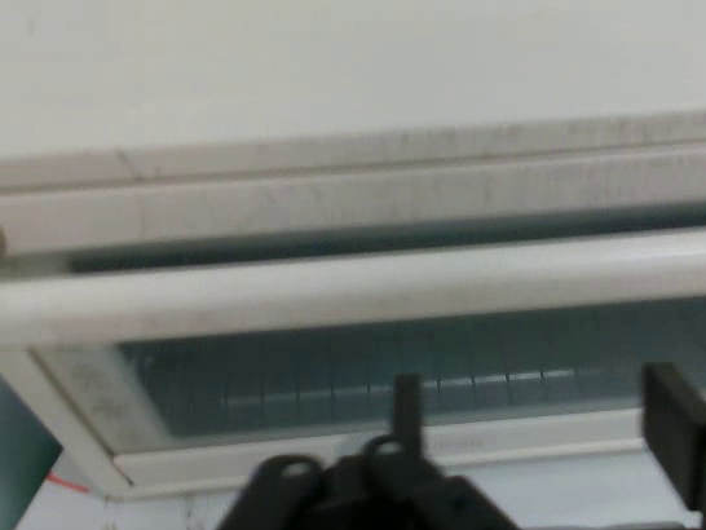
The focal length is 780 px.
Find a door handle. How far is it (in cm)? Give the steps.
Position in the image: (414, 288)
Edges: (411, 255), (416, 317)
Span in the image = √((416 - 411)² + (317 - 255)²) = 62 px
Real span ≈ 2.2 cm
Distance from the camera = focal length × real span / span in the image = 780 × 2.2 / 62 = 27.7 cm
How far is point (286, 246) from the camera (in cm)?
31.6
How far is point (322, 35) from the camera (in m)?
0.301
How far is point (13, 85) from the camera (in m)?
0.285
